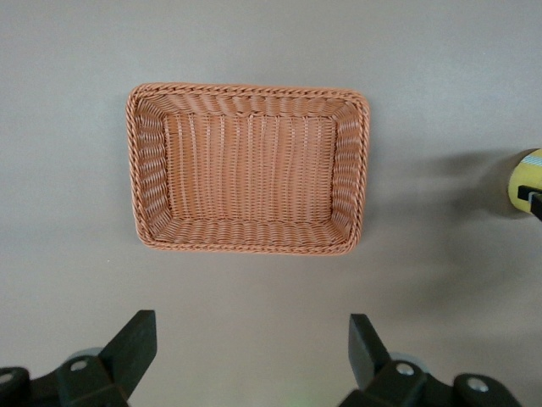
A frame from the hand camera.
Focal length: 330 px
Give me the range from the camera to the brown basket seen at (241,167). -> 0.534 m
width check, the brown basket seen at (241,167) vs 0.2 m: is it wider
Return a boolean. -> true
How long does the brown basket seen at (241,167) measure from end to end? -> 0.342 m
